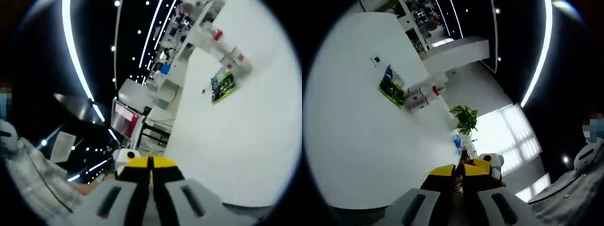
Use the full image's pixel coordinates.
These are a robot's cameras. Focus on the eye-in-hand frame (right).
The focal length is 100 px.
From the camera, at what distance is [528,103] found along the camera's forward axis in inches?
94.24

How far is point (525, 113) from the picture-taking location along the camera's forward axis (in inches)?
95.34

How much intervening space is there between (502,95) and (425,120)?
2.834 m

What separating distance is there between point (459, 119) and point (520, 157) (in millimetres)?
2035

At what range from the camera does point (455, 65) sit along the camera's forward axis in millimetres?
2644

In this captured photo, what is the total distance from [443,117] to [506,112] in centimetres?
220.7

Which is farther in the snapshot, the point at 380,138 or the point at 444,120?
the point at 444,120

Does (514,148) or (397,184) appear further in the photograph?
(514,148)

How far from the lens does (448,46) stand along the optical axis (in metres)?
2.216

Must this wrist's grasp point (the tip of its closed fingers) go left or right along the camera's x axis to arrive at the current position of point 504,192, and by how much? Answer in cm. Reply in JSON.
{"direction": "right", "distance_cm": 3.5}

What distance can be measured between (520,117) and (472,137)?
4.869 ft

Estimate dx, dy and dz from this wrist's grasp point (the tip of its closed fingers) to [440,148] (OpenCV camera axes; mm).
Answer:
(-95, 112, 416)

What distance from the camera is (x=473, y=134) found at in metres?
2.523

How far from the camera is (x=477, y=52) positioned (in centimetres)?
238.8

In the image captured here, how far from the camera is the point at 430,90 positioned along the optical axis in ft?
1.158

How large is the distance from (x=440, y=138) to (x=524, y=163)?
96.25 inches

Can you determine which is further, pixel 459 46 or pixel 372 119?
pixel 459 46

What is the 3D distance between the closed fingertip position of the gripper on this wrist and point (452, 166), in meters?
0.023

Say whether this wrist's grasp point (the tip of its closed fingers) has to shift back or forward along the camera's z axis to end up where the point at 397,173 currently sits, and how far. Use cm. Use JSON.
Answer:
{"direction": "forward", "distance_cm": 4.8}

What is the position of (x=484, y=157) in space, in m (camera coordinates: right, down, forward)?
(0.075, 0.106, 0.257)

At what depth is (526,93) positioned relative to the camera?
71.69 inches

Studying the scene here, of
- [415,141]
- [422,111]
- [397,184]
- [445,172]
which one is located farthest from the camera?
[422,111]

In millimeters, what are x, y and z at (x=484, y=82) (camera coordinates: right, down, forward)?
(893, -1213, 3066)

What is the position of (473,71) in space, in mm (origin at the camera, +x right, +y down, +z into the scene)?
(594, -1769, 3349)

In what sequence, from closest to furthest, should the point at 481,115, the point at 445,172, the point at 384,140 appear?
the point at 445,172
the point at 384,140
the point at 481,115

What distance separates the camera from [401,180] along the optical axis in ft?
0.563

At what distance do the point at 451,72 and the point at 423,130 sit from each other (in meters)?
3.559
